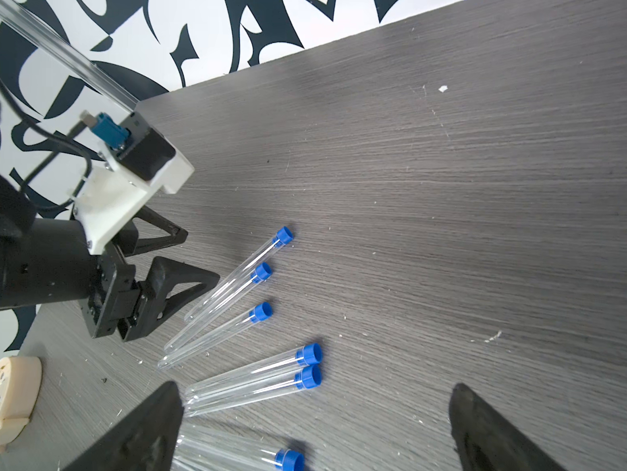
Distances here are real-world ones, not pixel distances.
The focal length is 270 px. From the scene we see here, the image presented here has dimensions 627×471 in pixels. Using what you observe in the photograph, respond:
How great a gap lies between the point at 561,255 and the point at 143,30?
68.6cm

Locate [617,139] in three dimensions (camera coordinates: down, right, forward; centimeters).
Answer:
(-6.2, 21.1, 18.0)

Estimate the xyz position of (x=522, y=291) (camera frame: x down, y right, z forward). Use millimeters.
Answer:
(35, 141, 176)

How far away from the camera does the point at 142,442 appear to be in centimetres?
8.1

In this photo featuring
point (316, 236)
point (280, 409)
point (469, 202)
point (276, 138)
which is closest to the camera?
point (469, 202)

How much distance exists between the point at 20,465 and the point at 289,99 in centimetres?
65.7

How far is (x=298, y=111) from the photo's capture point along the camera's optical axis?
1.240ft

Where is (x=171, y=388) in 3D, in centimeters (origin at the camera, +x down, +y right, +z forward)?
(5.1, -5.0, 9.7)

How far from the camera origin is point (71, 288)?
210mm

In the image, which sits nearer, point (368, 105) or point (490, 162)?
point (490, 162)

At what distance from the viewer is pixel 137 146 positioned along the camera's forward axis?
0.18 m

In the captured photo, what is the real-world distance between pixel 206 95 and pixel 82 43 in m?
0.28

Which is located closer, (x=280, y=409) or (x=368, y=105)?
(x=280, y=409)

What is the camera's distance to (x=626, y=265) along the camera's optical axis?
0.506 feet

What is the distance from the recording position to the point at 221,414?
27.0cm

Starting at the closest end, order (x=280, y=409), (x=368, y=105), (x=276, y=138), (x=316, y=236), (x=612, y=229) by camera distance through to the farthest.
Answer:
(x=612, y=229) < (x=280, y=409) < (x=316, y=236) < (x=368, y=105) < (x=276, y=138)

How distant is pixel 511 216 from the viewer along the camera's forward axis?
0.643ft

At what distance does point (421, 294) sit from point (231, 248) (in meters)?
0.23

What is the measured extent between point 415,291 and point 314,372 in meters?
0.10

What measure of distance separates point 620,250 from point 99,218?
0.35 meters

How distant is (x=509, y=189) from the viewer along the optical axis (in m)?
0.20

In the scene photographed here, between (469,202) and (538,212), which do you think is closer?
(538,212)

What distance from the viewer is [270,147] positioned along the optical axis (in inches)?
14.97
